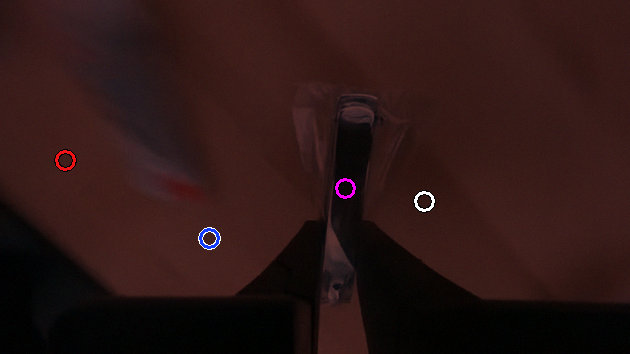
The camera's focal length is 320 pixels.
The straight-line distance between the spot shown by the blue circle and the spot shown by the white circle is 10.3cm.
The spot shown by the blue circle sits 15.8cm from the camera.
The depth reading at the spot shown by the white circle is 11.7cm.
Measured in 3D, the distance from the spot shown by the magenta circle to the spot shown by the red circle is 15.3cm.
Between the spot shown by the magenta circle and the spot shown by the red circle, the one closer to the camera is the spot shown by the magenta circle.
